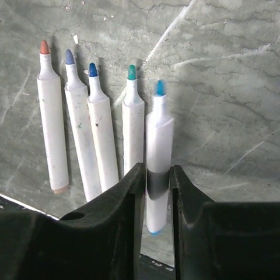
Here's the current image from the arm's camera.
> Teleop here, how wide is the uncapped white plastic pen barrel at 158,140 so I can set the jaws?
14 millimetres
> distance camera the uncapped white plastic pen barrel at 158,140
131 millimetres
